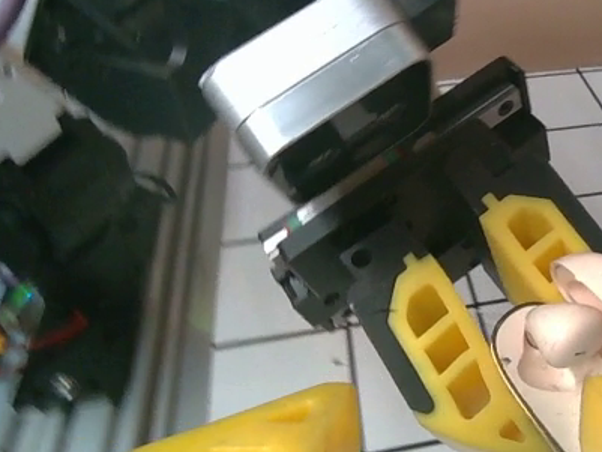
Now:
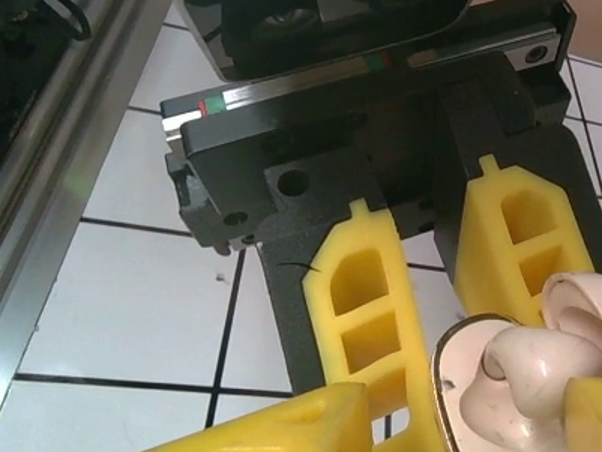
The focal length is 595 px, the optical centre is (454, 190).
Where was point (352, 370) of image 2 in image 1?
[439, 372]
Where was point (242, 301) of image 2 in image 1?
[362, 377]
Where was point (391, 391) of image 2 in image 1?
[470, 378]
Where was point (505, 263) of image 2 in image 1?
[523, 265]
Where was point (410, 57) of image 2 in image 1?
[415, 144]
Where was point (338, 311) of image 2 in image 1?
[418, 334]
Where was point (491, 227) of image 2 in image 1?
[506, 243]
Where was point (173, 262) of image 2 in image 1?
[295, 360]
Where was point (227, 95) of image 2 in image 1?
[299, 214]
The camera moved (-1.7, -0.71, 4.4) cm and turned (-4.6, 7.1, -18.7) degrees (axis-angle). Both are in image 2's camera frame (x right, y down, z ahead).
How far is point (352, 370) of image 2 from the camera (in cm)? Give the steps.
Same point in image 1: (439, 372)
Lens distortion: small
With the camera's turn undone = (439, 372) rotated by (4.6, -7.1, 18.7) degrees = (317, 298)
Shift in y = 298 - 370 = -72 px
Pixels from centre = 298 - 190 = 108 px
Depth = (focal length * move down - pixels from centre * move ahead) / shift = (595 * (-0.71) - 108 * 4.4) / (-72) = (-422.45 - 475.2) / (-72) = -897.65 / (-72) = 12.5 cm
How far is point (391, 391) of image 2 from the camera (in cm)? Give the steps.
Same point in image 1: (470, 378)
Lens distortion: small
With the camera's turn undone = (470, 378) rotated by (4.6, -7.1, 18.7) degrees = (345, 312)
Shift in y = 312 - 391 = -79 px
Pixels from centre = 312 - 190 = 122 px
Depth = (focal length * move down - pixels from centre * move ahead) / shift = (595 * (-0.71) - 122 * 4.4) / (-79) = (-422.45 - 536.8) / (-79) = -959.25 / (-79) = 12.1 cm
